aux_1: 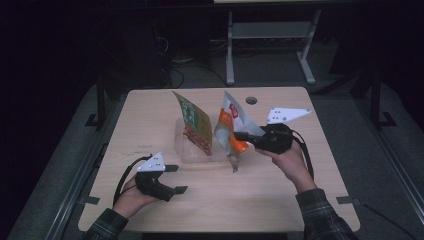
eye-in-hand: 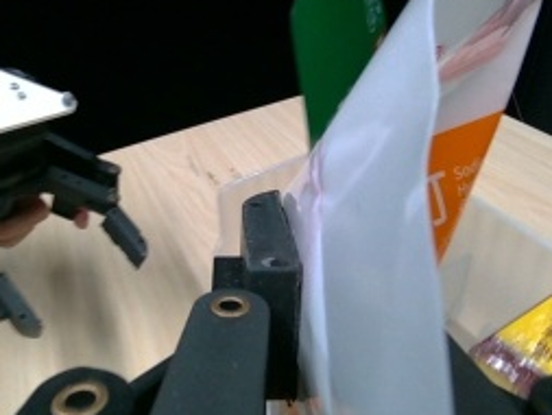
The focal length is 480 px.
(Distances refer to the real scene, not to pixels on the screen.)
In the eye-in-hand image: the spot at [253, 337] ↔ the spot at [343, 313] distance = 0.5 in
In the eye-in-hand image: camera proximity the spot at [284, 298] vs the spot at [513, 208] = The spot at [284, 298]
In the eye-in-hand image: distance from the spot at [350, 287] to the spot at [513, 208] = 16.3 in
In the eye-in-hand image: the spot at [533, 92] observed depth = 53.5 in
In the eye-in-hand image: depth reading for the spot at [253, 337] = 2.5 in
